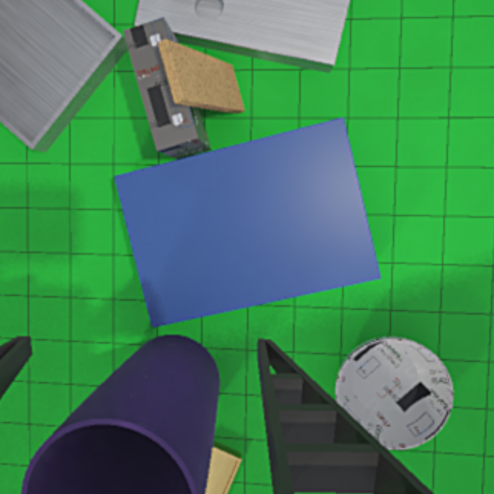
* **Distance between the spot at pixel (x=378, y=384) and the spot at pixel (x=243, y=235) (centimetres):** 17.7cm
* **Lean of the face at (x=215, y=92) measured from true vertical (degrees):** 23 degrees
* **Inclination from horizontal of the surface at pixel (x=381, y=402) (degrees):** 1 degree
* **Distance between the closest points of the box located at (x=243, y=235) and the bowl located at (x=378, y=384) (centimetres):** 5.0cm
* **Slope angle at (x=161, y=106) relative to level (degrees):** 0 degrees
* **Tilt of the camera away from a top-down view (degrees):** 7 degrees
